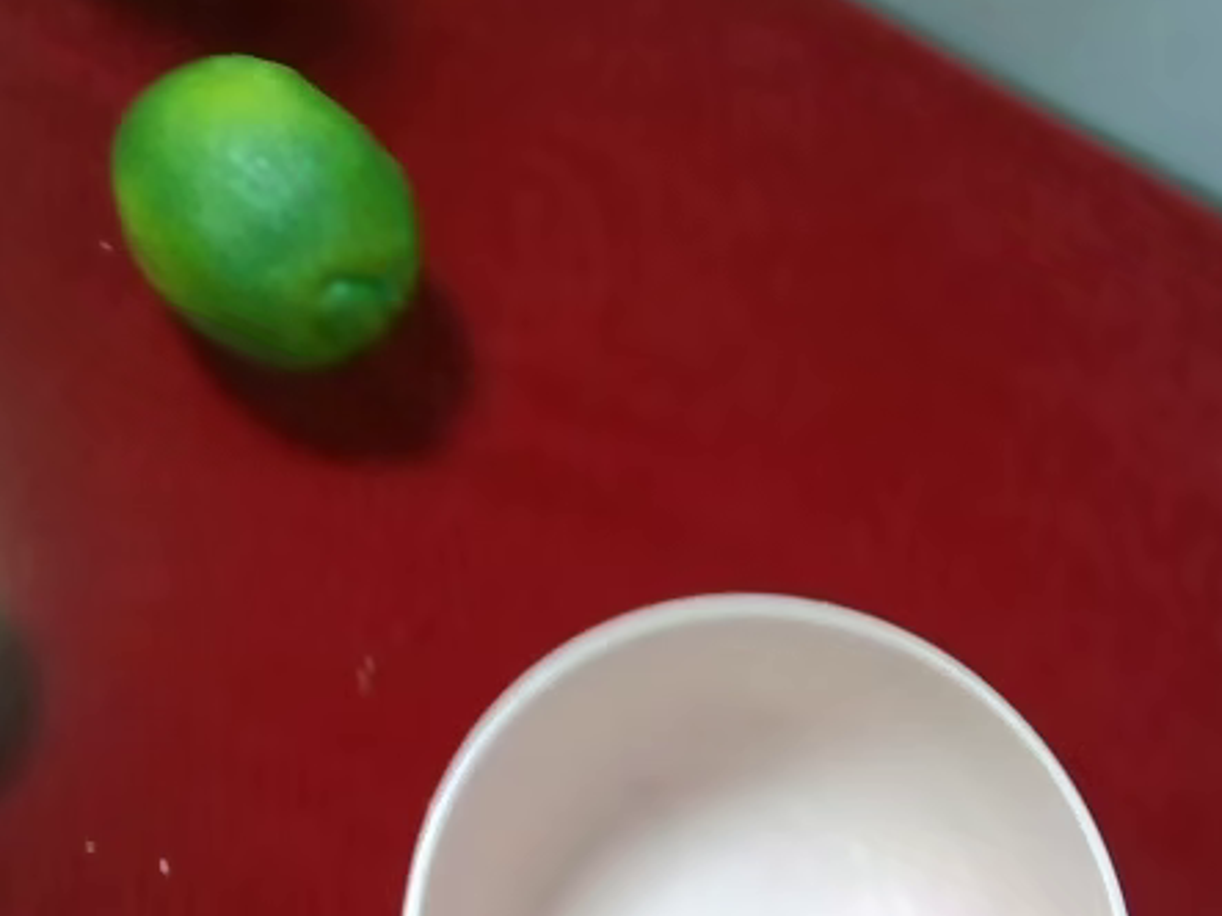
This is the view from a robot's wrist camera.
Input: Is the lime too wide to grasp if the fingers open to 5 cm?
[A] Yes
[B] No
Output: [A]
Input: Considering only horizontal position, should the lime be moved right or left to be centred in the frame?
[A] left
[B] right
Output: [B]
